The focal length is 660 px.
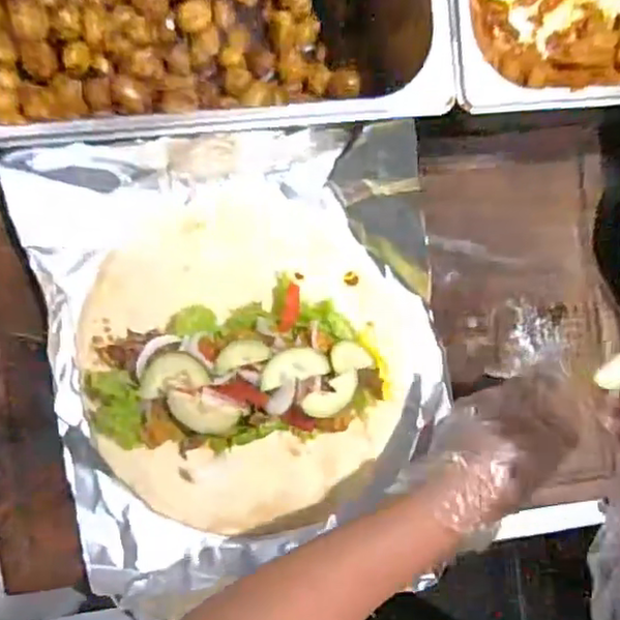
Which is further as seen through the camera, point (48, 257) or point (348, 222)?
point (348, 222)

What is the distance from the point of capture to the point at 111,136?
1.524 ft

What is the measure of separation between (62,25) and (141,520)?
35.0cm

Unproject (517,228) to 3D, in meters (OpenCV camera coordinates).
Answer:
(0.170, -0.059, 0.567)

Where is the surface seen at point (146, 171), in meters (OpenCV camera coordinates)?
(-0.117, -0.091, 0.510)

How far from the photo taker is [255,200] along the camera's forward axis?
1.742 feet

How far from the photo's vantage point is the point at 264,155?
530 mm

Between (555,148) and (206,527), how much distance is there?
16.16 inches

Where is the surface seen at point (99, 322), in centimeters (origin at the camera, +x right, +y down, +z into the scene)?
(-15.2, 1.5, 49.2)

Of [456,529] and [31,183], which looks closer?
[456,529]

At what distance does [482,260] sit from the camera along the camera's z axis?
54.2 cm

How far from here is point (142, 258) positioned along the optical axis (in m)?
0.509

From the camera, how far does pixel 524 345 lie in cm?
54.5

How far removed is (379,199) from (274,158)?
8.4 centimetres

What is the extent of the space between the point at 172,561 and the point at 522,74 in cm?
47.1

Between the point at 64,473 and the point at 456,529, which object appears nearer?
the point at 456,529

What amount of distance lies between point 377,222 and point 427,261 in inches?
1.92

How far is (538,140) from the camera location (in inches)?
22.48

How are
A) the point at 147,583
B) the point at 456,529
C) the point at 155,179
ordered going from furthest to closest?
1. the point at 155,179
2. the point at 147,583
3. the point at 456,529

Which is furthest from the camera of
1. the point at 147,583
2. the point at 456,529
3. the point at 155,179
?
the point at 155,179

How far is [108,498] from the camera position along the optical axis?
0.473m

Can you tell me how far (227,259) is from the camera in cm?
52.4

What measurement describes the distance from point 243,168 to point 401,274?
142 millimetres
